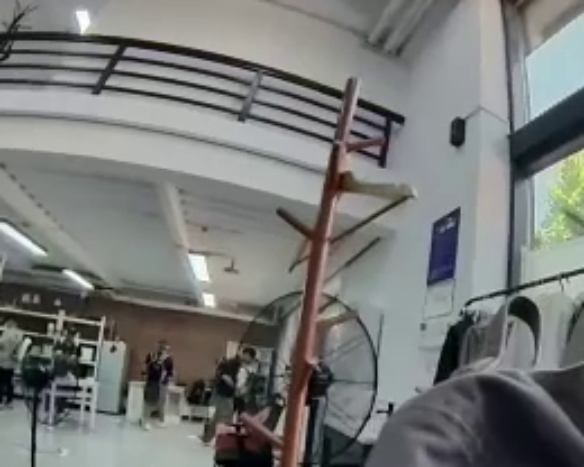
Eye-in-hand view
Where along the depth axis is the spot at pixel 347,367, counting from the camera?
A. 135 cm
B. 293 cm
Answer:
A. 135 cm
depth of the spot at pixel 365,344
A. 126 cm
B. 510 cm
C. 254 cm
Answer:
A. 126 cm
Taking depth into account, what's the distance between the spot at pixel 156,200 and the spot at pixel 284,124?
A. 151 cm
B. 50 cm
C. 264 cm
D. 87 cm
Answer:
A. 151 cm
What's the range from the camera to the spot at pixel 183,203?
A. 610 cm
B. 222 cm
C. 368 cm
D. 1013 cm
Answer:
C. 368 cm
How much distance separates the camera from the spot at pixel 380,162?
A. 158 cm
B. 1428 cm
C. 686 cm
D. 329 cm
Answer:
D. 329 cm
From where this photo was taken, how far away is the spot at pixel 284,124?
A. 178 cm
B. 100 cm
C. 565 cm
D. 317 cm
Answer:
D. 317 cm
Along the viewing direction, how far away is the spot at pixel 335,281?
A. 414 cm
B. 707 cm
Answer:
A. 414 cm
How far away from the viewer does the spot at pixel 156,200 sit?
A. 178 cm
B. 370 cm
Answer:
B. 370 cm
